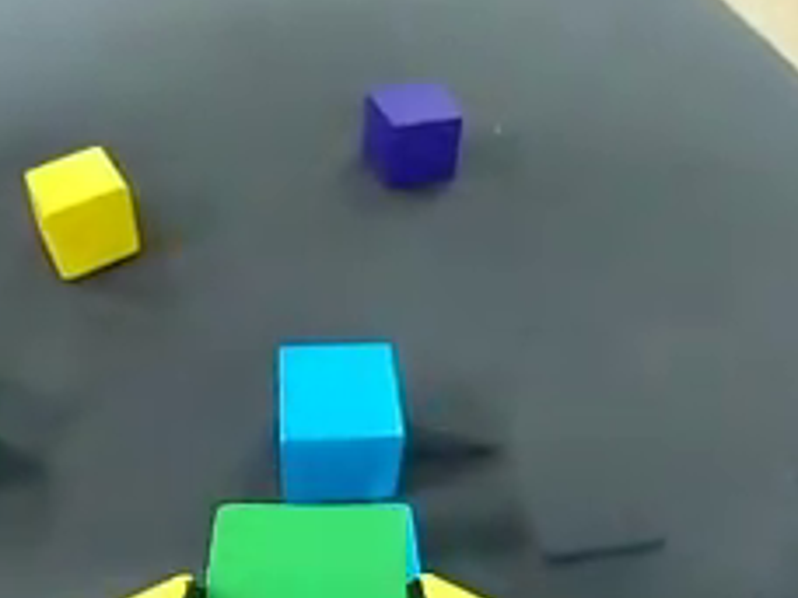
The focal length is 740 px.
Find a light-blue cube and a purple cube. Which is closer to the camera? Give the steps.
Light-blue cube: pixel (344, 431), depth: about 17.4 cm
Purple cube: pixel (414, 124), depth: about 27.1 cm
Depths: 17.4 < 27.1
Closer: light-blue cube
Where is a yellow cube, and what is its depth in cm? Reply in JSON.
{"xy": [78, 194], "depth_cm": 23.7}
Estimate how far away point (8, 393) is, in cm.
21.6
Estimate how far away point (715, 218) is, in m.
0.29
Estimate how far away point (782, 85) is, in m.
0.38
